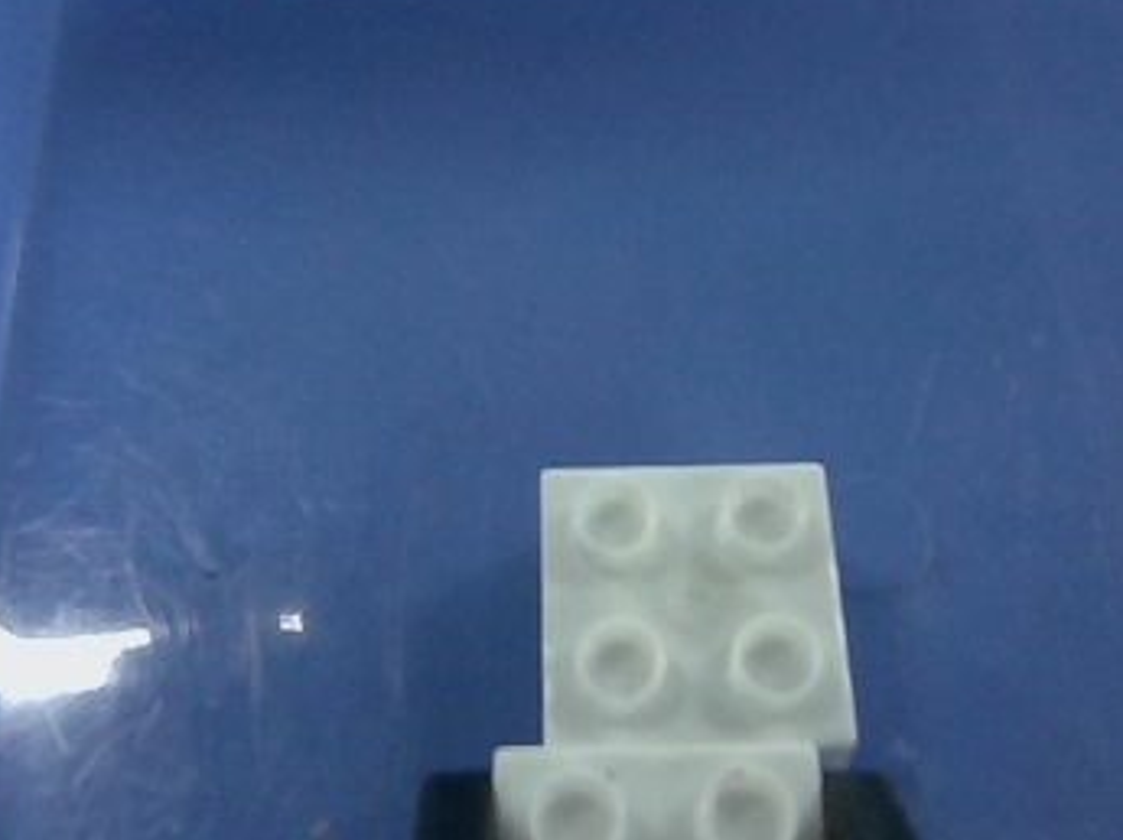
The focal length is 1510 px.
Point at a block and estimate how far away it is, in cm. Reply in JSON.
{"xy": [691, 584], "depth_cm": 16.1}
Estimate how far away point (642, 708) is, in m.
0.153
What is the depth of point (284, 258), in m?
0.211
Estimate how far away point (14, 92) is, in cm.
22.5
